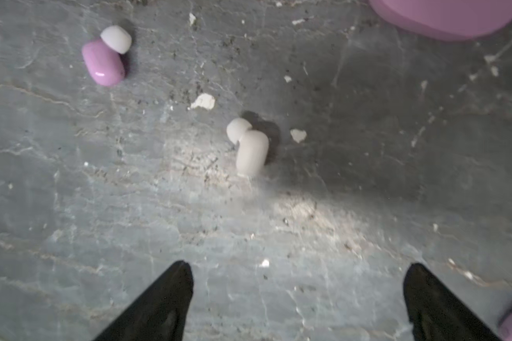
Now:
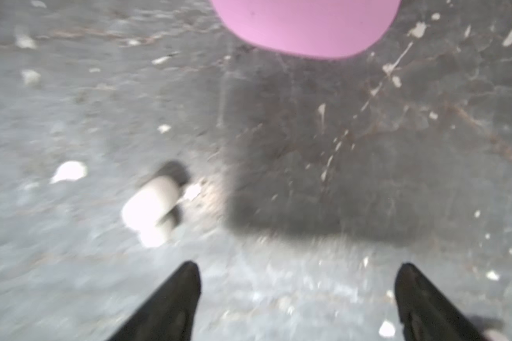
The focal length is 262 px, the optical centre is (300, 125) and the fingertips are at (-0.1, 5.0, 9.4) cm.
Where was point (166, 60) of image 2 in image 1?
[302, 22]
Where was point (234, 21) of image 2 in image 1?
out of view
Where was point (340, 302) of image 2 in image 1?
[405, 259]
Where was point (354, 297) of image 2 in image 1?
[419, 258]
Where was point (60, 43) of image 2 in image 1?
out of view
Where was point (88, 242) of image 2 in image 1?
[205, 163]
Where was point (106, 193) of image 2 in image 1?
[228, 124]
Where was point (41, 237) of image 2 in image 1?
[169, 152]
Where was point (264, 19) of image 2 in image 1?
out of view
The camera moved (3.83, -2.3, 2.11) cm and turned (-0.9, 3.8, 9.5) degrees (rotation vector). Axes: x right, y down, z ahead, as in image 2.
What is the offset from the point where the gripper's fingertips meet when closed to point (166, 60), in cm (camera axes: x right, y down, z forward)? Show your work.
In image 1: (302, 22)
Lens distortion: small
Without the rotation = (302, 22) rotated by (0.9, -3.8, -9.5) degrees = (267, 19)
Shift in x = 267 - 166 = 101 px
Pixels from centre = 267 - 300 = -33 px
Depth = (focal length * move right - pixels from centre * move ahead) / shift = (262 * 3.83 - (-33) * 2.11) / 101 = (1003.46 - (-69.63)) / 101 = 1073.09 / 101 = 10.6 cm
Right of the camera = (x - centre x) * depth / focal length = (166 - 300) * 10.6 / 262 = -5.4 cm
Down from the camera = (y - centre y) * depth / focal length = (60 - 125) * 10.6 / 262 = -2.6 cm
Offset = (right, down, depth) - fingertips = (-5.4, -2.6, 10.6) - (-0.1, 5.0, 9.4) = (-5.3, -7.6, 1.2) cm
Would the fingertips close on that exact spot? no
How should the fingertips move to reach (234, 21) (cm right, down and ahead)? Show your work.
In image 1: out of view, so can't triangulate
Estimated depth: about 8.0 cm
Right of the camera: about -2.0 cm
Down from the camera: about -3.0 cm
Offset = (right, down, depth) - fingertips = (-2.0, -3.0, 8.0) - (-0.1, 5.0, 9.4) = (-1.9, -8.0, -1.4) cm
Would the fingertips close on that exact spot? no
